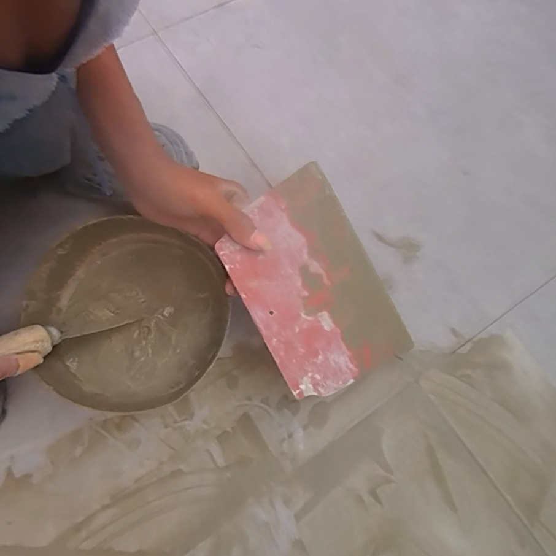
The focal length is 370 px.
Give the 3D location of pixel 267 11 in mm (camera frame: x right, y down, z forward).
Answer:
(-17, -414, 581)

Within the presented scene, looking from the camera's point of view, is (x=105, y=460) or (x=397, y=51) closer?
(x=105, y=460)

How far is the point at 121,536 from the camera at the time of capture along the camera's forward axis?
1.125ft

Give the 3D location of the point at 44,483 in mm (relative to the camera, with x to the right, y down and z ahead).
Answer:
(-221, 195, 354)

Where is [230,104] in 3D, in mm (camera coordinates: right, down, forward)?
(-65, -238, 513)

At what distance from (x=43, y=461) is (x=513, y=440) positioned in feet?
1.536

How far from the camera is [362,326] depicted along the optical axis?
36.5 cm

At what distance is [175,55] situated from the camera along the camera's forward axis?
0.538 meters

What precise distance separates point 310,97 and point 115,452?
0.497m

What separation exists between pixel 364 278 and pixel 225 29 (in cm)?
44.8

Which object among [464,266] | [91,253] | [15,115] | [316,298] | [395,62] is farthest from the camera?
[395,62]

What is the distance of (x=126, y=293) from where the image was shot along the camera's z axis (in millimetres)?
400

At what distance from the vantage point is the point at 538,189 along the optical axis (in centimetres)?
48.3

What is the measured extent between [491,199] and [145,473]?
0.508m

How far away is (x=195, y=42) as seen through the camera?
0.547 m

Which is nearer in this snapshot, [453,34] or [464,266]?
[464,266]

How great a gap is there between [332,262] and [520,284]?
0.793 ft

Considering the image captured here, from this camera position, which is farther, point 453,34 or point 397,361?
point 453,34

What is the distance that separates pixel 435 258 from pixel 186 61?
43.9cm

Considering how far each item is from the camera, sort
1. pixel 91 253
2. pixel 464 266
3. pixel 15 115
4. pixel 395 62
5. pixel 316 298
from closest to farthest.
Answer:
pixel 15 115 → pixel 316 298 → pixel 91 253 → pixel 464 266 → pixel 395 62

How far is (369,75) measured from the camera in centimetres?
54.6

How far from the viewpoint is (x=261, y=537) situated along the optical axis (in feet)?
1.135

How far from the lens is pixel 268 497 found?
0.357 m
